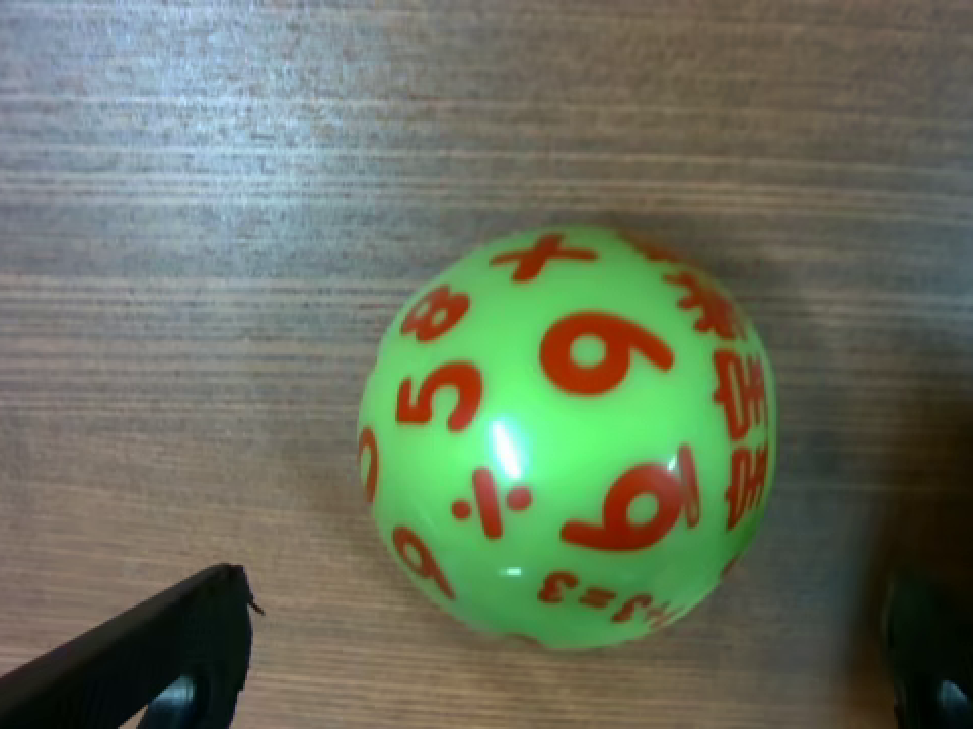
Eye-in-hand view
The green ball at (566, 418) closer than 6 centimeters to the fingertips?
yes

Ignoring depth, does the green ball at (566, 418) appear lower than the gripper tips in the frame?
no

